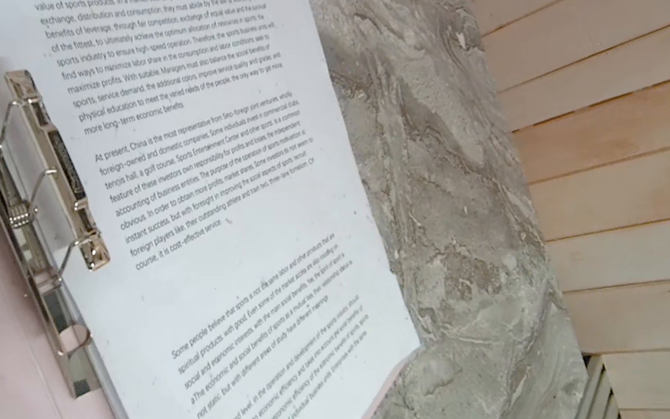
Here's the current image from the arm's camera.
<question>For pixel (422, 224) and pixel (116, 372), whose distance to the camera is larger?</question>
<answer>Pixel (422, 224).</answer>
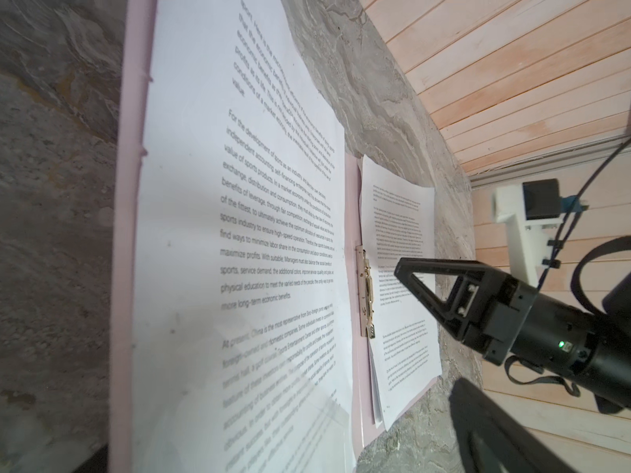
<question>For pixel (525, 126) and pixel (347, 156), whose distance to the camera is larger?</question>
<answer>Pixel (525, 126).</answer>
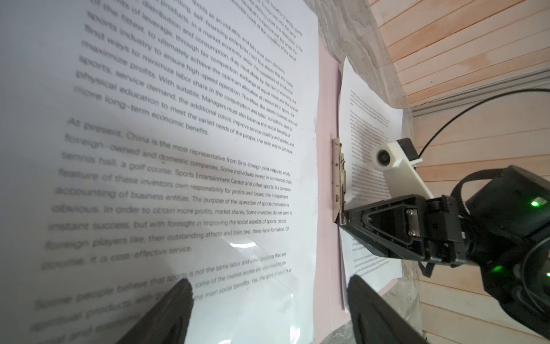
<question>For pixel (284, 331) and pixel (319, 100), whose distance to the camera is larger?</question>
<answer>Pixel (319, 100).</answer>
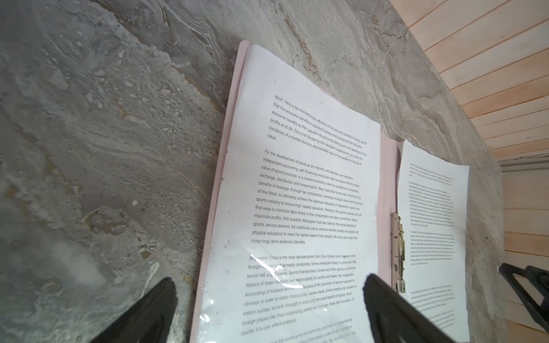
<question>For pixel (377, 329) and pixel (409, 102), whose distance to the camera is larger?</question>
<answer>Pixel (409, 102).</answer>
